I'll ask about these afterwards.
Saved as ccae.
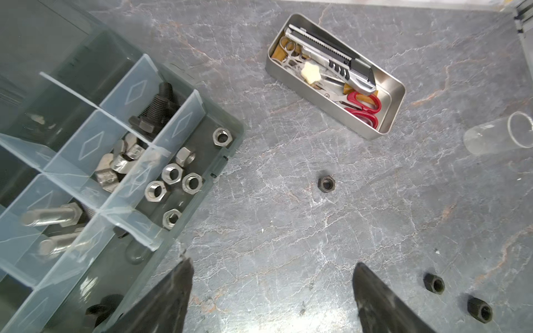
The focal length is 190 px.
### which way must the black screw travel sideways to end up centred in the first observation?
Right

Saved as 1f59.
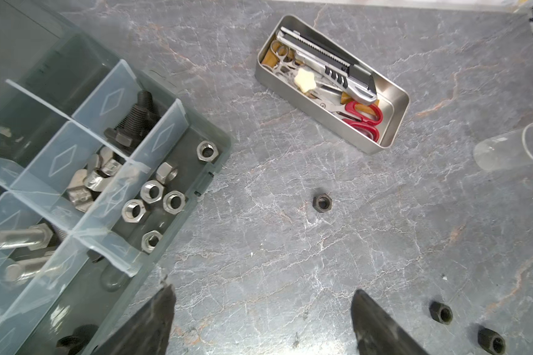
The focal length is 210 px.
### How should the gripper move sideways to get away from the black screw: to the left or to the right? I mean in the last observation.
Right

